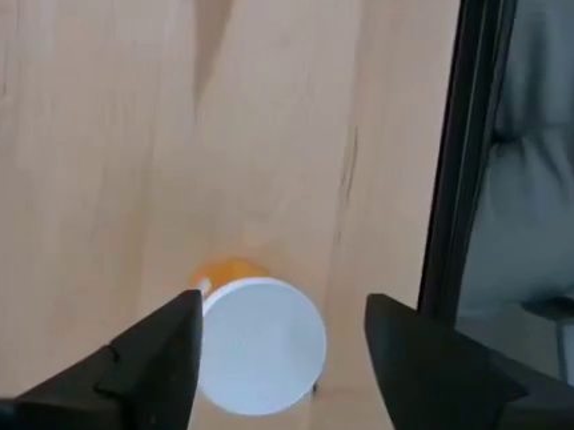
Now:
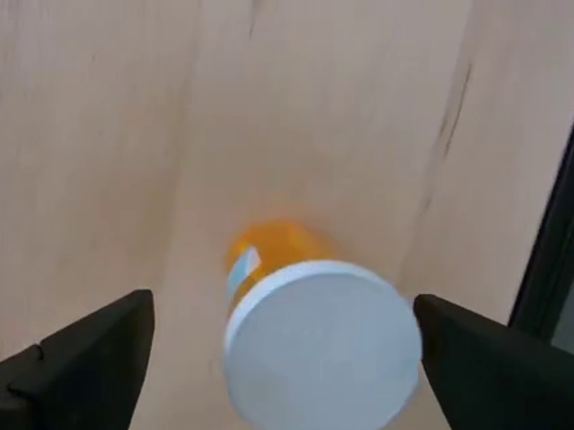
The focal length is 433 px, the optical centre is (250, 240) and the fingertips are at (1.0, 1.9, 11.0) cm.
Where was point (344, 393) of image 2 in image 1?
[275, 371]
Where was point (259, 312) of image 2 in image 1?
[211, 316]
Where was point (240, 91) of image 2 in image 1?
[190, 163]
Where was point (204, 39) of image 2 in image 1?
[161, 128]
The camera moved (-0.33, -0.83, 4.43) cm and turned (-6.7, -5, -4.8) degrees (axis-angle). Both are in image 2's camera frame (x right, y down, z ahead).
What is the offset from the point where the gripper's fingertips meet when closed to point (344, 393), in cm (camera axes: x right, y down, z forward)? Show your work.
In image 1: (275, 371)
Lens distortion: small
Corrected for the turn = (275, 371) rotated by (6.7, 5, 4.8) degrees = (303, 321)
Disparity in y = 321 - 393 = -72 px
Pixels from centre = 321 - 240 = 81 px
Depth = (focal length * move down - pixels from centre * move ahead) / disparity = (433 * (-0.83) - 81 * 4.43) / (-72) = (-359.39 - 358.83) / (-72) = -718.22 / (-72) = 10.0 cm
Right of the camera = (x - centre x) * depth / focal length = (344 - 250) * 10.0 / 433 = 2.2 cm
Down from the camera = (y - centre y) * depth / focal length = (393 - 240) * 10.0 / 433 = 3.5 cm
From the fingertips = (right, down, depth) - fingertips = (2.2, 3.5, 10.0) - (1.0, 1.9, 11.0) = (1.2, 1.6, -1.0) cm
Would closing now pinch that exact spot? maybe
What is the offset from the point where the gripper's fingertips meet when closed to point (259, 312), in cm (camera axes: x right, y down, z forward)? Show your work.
In image 1: (211, 316)
Lens distortion: small
Corrected for the turn = (211, 316) rotated by (6.7, 5, 4.8) degrees = (245, 263)
Disparity in y = 263 - 312 = -49 px
Pixels from centre = 263 - 240 = 23 px
Depth = (focal length * move down - pixels from centre * move ahead) / disparity = (433 * (-0.83) - 23 * 4.43) / (-49) = (-359.39 - 101.89) / (-49) = -461.28 / (-49) = 9.4 cm
Right of the camera = (x - centre x) * depth / focal length = (259 - 250) * 9.4 / 433 = 0.2 cm
Down from the camera = (y - centre y) * depth / focal length = (312 - 240) * 9.4 / 433 = 1.6 cm
From the fingertips = (right, down, depth) - fingertips = (0.2, 1.6, 9.4) - (1.0, 1.9, 11.0) = (-0.8, -0.3, -1.6) cm
Would closing now pinch that exact spot? yes
